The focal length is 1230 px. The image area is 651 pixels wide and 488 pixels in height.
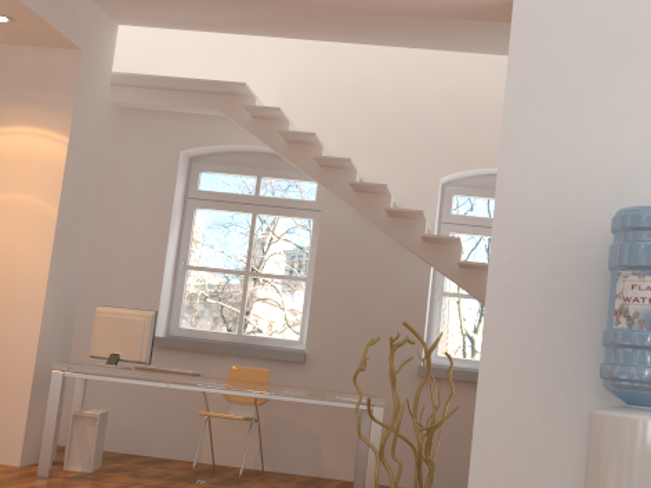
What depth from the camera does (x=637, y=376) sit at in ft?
11.3

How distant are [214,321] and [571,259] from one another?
9.05 m

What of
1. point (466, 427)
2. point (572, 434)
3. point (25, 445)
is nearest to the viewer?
point (572, 434)

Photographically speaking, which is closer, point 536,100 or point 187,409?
point 536,100

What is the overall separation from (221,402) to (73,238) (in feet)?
6.94

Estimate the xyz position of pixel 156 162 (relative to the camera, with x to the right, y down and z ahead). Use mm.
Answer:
(-1480, -719, 10797)

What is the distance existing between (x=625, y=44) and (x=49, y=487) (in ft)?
16.8

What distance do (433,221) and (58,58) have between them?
3.41m

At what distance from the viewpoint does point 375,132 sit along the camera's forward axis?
416 inches

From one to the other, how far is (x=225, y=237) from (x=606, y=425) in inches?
375

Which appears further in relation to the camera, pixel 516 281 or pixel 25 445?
pixel 25 445

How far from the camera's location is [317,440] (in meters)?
10.3

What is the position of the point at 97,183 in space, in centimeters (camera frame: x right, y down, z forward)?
(-201, -54, 1085)

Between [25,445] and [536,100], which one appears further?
[25,445]

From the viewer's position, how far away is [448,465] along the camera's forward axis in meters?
10.2

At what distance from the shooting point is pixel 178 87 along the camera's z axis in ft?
32.8

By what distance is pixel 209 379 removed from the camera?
834 centimetres

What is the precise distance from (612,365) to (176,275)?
25.7 feet

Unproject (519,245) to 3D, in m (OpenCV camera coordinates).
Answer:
(0.62, 0.00, 3.93)

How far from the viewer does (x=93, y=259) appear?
10780 millimetres

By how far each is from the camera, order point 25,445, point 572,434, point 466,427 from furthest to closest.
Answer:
1. point 466,427
2. point 25,445
3. point 572,434

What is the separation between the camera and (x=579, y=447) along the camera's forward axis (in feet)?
12.6
